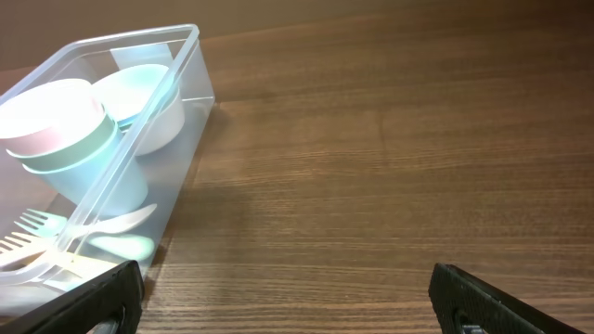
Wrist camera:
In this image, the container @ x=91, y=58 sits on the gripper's left.
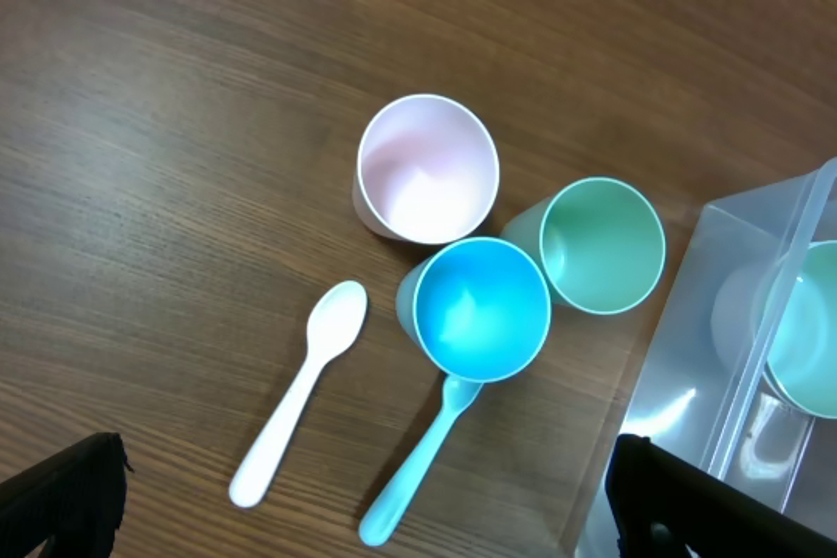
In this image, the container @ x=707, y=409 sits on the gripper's right.
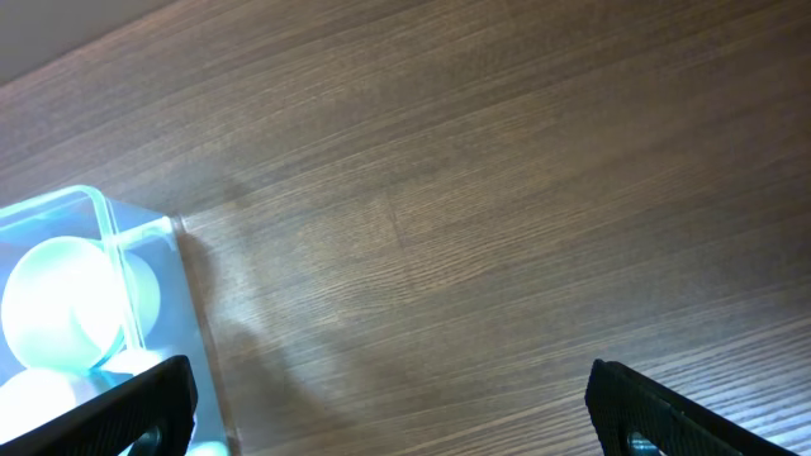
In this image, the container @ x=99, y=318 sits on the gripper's left.
